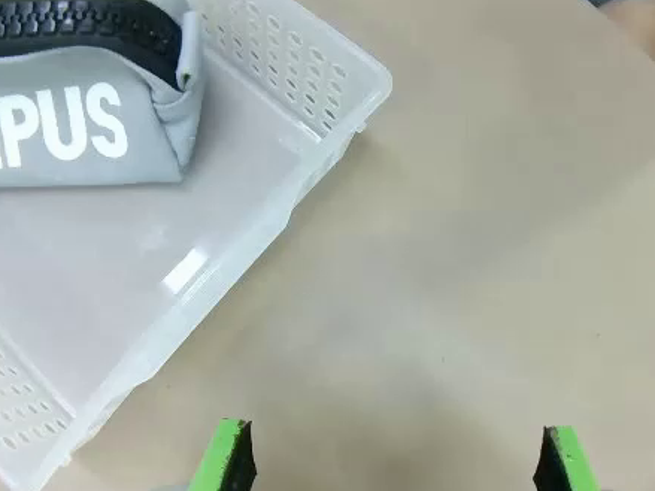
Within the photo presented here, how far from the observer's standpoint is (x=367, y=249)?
24.9 cm

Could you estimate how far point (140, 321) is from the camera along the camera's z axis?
0.242m

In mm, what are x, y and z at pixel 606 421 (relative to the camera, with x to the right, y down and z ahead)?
(131, 82, 223)

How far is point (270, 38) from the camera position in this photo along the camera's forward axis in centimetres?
22.4

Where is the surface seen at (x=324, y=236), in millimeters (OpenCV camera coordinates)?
(-1, -4, 252)

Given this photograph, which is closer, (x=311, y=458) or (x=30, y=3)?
(x=30, y=3)

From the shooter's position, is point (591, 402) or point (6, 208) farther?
point (6, 208)

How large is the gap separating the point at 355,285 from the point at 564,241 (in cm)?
10.3

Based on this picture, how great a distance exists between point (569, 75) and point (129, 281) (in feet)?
0.818

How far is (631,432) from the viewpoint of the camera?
0.221 meters

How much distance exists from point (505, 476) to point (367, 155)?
6.45 inches

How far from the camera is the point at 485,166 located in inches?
10.04

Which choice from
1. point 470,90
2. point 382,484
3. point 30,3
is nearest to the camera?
point 30,3

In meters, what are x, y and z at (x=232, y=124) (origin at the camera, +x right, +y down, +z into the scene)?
(-0.047, -0.059, 0.260)

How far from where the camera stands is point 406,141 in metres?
0.261

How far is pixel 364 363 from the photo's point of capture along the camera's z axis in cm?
23.8

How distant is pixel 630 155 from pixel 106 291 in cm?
27.3

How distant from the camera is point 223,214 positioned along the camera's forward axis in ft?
0.827

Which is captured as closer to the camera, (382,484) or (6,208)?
(382,484)

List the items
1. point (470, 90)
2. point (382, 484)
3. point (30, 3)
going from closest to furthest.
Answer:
1. point (30, 3)
2. point (382, 484)
3. point (470, 90)

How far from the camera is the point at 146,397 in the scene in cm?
24.0

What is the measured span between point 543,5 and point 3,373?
344 millimetres

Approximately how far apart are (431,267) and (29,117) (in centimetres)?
19.9
